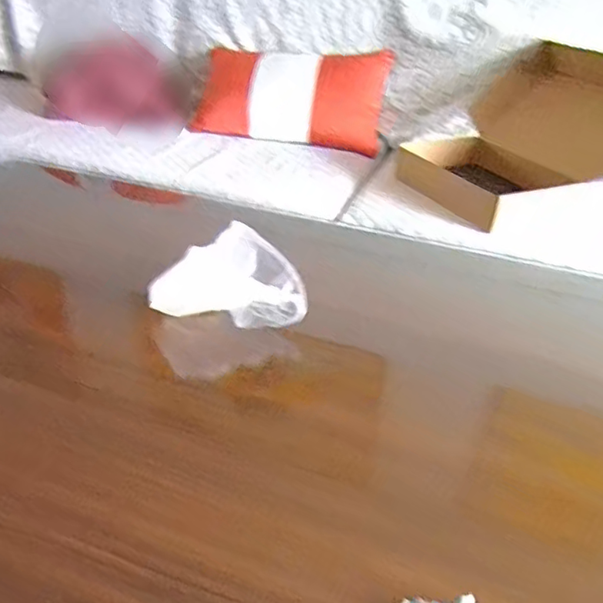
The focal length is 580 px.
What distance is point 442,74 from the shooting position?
5.380ft

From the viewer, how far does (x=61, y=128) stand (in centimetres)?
153.1

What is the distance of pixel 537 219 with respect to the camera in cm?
123.5

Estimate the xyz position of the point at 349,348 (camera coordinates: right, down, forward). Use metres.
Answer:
(0.076, 0.074, 0.916)

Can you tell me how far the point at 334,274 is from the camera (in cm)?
91.7

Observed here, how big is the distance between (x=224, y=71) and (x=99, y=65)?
0.357m

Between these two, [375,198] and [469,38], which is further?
[469,38]

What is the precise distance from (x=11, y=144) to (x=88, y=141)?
190 mm

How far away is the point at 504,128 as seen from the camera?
5.139 ft

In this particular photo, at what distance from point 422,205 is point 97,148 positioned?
840mm

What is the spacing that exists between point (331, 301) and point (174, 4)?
53.29 inches

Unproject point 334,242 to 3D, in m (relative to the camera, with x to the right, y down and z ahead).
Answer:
(0.053, -0.093, 0.912)

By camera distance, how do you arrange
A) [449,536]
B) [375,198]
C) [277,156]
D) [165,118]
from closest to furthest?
[449,536]
[375,198]
[277,156]
[165,118]

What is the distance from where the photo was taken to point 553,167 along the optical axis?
4.795ft

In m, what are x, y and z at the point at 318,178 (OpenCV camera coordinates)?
(0.044, -0.314, 1.481)

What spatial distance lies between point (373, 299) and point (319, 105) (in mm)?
925

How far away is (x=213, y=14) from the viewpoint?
1.792m

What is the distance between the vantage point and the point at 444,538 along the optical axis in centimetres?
59.6

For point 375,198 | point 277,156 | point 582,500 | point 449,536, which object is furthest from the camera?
point 277,156

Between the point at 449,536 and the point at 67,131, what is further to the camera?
the point at 67,131

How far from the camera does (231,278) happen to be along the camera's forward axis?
72.3 cm

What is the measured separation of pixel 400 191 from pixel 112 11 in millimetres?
1171

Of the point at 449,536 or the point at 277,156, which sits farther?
the point at 277,156
